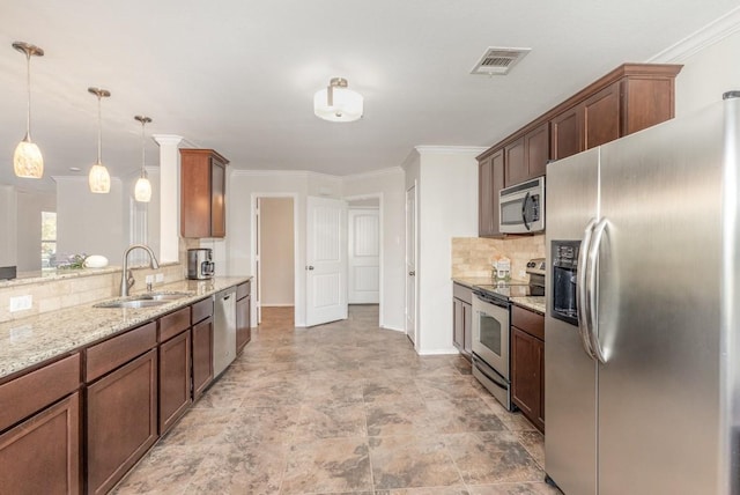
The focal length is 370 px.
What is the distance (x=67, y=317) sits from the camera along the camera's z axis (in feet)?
6.69

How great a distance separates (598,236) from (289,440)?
7.19ft

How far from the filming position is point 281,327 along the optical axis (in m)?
5.69

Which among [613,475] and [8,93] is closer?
[613,475]

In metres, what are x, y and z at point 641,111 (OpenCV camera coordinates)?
(1.55, -0.78, 2.11)

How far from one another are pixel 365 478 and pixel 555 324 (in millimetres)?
1334

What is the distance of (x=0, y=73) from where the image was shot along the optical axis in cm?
249

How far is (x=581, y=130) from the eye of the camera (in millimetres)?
2455

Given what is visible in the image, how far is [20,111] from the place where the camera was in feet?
10.6

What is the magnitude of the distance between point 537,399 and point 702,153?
6.00 ft

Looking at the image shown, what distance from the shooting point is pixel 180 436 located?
8.21 ft

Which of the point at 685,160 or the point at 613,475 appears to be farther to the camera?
the point at 613,475

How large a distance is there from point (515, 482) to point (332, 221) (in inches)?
182

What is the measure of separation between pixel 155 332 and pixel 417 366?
2598 millimetres

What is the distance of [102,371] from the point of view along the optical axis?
1730mm

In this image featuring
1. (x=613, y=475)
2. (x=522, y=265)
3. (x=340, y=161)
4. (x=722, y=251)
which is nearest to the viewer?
(x=722, y=251)

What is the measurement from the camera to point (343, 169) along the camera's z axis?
5656 mm

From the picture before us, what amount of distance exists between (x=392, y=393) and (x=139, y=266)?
2463mm

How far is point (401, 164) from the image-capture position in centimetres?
531

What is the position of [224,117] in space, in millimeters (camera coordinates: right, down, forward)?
(-1297, -1162, 3285)

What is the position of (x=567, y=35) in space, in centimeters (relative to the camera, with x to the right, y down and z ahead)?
(106, -114, 198)

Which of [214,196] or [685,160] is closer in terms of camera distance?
[685,160]

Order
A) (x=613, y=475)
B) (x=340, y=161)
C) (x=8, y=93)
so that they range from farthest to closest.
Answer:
1. (x=340, y=161)
2. (x=8, y=93)
3. (x=613, y=475)
